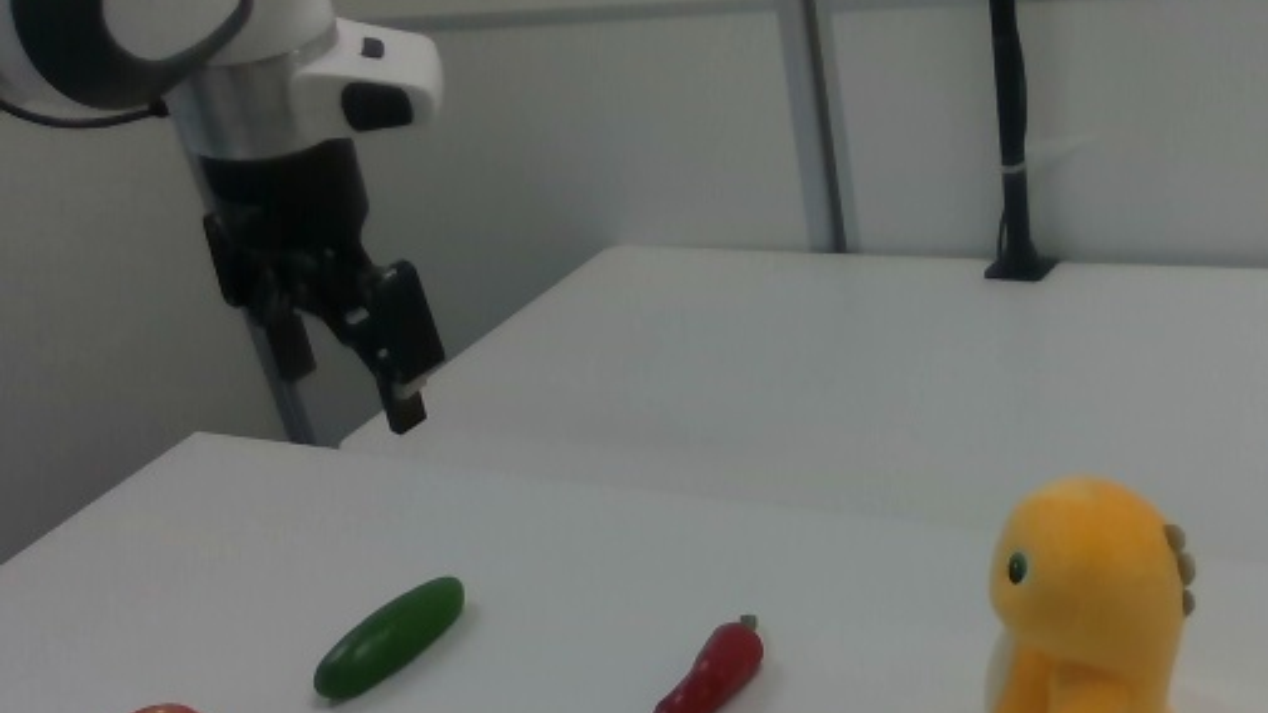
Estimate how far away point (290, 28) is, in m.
0.706
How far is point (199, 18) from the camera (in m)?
0.641
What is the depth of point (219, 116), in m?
0.717
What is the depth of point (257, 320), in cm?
86.3
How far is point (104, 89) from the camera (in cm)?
62.9
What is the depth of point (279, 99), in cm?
71.7
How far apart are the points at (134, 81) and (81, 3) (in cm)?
4.0
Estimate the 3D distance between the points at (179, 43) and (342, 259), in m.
0.163
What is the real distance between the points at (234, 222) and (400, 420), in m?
0.136
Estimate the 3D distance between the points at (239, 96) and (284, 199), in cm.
5.7
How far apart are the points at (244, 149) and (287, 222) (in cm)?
4.4
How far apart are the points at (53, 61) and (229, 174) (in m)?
0.140
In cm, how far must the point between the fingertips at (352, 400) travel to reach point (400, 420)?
5.1
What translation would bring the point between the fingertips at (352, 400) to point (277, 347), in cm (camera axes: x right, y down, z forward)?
-4.2, -3.0, -0.3
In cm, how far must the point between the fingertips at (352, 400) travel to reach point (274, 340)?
5.5
